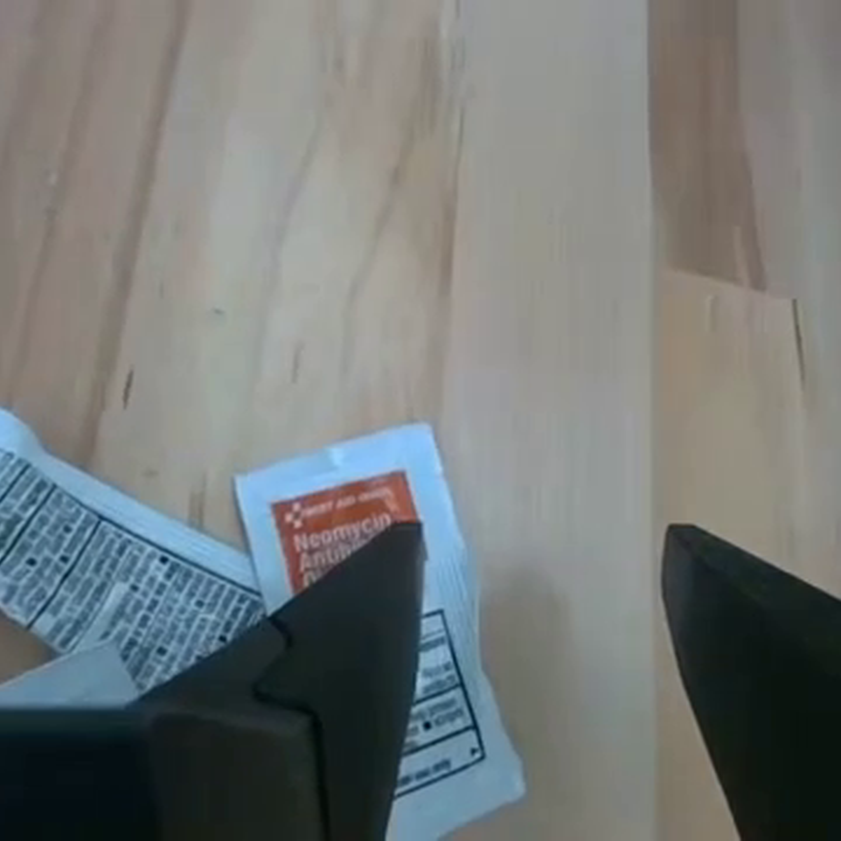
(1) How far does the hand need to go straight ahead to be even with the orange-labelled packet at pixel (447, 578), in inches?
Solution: About 0.4 in, forward only.
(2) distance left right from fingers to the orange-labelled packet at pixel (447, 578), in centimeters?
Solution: Roughly 1.5 cm to the left for the orange-labelled packet at pixel (447, 578).
